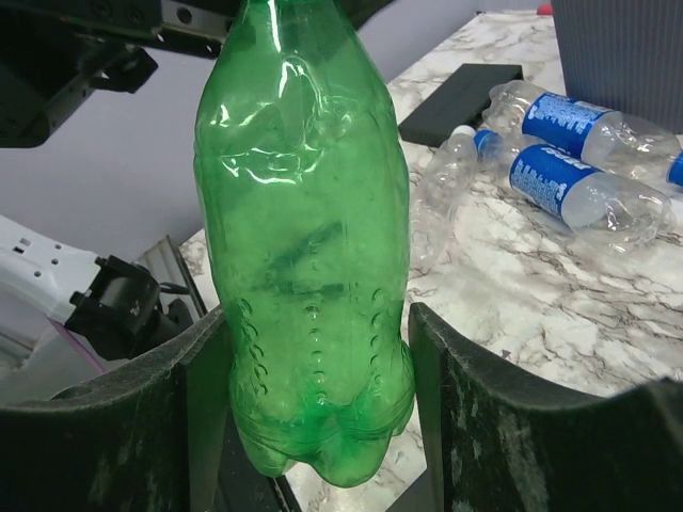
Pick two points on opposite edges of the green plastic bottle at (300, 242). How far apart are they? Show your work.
Physical size ≈ 5.4 cm
Opposite edges: (208, 245), (408, 240)
Size in pixels = sqrt((408 - 208)^2 + (245 - 240)^2) = 200 px
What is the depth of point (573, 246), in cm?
38.2
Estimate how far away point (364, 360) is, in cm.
11.5
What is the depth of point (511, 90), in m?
0.48
